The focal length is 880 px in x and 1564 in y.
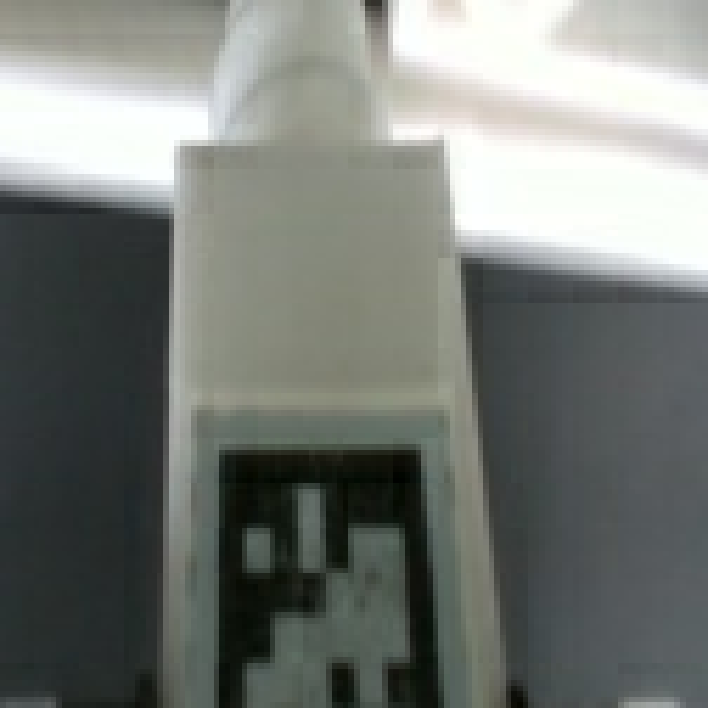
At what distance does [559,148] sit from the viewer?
0.229 meters

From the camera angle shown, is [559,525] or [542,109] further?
[559,525]

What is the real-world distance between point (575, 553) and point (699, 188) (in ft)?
0.394

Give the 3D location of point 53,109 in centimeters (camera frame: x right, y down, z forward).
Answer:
(-7.4, -3.4, 21.2)

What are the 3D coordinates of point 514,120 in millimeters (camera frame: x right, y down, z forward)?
(40, -33, 225)

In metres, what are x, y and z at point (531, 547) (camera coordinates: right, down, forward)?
(0.064, 0.040, 0.334)

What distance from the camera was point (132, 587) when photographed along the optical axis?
13.37 inches

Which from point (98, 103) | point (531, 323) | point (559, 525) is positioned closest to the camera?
point (98, 103)

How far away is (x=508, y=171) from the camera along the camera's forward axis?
0.230m

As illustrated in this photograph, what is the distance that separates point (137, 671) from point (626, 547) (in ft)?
0.628

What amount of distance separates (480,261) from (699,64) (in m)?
0.071

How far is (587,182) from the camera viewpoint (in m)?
0.233

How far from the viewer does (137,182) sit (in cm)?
22.2

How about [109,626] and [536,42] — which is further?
[109,626]

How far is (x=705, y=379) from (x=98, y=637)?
9.03 inches

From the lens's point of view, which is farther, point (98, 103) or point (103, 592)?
point (103, 592)

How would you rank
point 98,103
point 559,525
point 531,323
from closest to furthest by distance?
1. point 98,103
2. point 531,323
3. point 559,525

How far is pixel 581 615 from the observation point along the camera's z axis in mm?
350

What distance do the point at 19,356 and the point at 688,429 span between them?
22.4 cm

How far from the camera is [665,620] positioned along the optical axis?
35.3 centimetres

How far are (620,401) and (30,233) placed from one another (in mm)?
194

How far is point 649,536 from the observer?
1.093ft

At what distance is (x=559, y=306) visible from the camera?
28.7 cm
